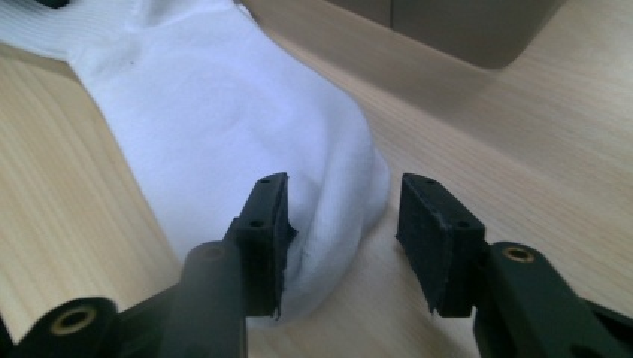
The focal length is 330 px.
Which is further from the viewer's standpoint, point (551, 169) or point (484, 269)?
point (551, 169)

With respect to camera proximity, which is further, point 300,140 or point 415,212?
point 300,140

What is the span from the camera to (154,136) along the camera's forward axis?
5.44 inches

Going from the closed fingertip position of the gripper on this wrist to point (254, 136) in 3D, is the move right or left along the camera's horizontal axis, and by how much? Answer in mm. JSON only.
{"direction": "left", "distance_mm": 33}

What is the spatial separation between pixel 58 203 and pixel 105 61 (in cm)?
7.8

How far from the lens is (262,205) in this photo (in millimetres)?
79

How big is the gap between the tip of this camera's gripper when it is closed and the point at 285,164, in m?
0.023

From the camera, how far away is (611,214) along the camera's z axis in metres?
0.108

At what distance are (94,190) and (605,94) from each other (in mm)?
216

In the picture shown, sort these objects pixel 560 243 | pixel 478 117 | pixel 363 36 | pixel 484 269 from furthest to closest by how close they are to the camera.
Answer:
pixel 363 36 > pixel 478 117 > pixel 560 243 > pixel 484 269

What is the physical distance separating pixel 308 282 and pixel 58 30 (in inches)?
8.08

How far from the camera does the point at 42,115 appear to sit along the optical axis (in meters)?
0.166

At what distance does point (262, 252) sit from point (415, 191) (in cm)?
4.2

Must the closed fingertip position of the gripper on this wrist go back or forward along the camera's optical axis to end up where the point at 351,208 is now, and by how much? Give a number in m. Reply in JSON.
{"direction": "back", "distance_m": 0.019}

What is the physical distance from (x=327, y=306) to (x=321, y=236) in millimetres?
31

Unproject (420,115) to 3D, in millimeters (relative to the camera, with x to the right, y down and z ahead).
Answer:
(43, -26, 135)

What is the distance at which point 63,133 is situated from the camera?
15.9cm

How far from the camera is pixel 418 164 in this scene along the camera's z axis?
126mm

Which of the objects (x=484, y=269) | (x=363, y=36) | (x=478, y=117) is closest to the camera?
(x=484, y=269)

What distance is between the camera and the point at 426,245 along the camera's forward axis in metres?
0.078

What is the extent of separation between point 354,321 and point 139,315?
0.222 ft

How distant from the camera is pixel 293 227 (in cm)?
9.9

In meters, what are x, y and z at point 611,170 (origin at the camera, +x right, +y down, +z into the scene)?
(0.105, -0.003, 0.114)

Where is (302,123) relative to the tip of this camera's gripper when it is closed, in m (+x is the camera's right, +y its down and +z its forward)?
(-0.014, -0.028, 0.011)

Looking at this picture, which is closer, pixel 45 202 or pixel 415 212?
pixel 415 212

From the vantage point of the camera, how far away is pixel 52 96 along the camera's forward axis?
0.172 m

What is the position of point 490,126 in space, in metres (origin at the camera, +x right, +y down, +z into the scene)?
(0.069, -0.021, 0.128)
